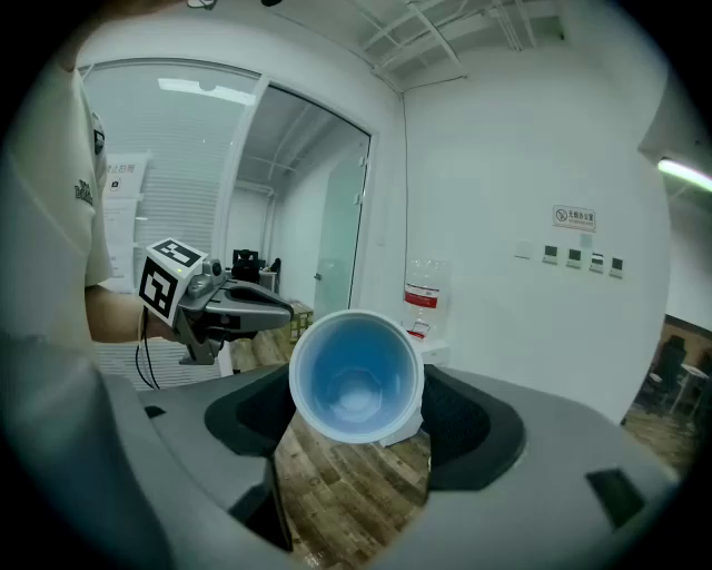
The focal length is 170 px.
(1) How far does the spot at (239, 241) lie from the point of view of this shot? Roughly is fine. Say it as you would aloud.
Solution: eleven feet
(2) Need the closer of the spot at (385, 387) and the spot at (300, 331) to the camera.
Solution: the spot at (385, 387)
(3) Report the point-to-point distance between the spot at (306, 354) and the spot at (250, 239). Roughly is fine. Say it as you would aloud.
Solution: fifteen feet
(4) Which would the camera see as farther away: the spot at (427, 412) or the spot at (398, 257)?
Solution: the spot at (398, 257)
(5) Let me check the distance from the spot at (398, 257) to the spot at (239, 241). Roughly is fine. Say it as you would aloud.
Solution: thirteen feet
(6) Need depth of the spot at (250, 239) from the camera. Roughly is fine. Say it as you would aloud.
Solution: twelve feet
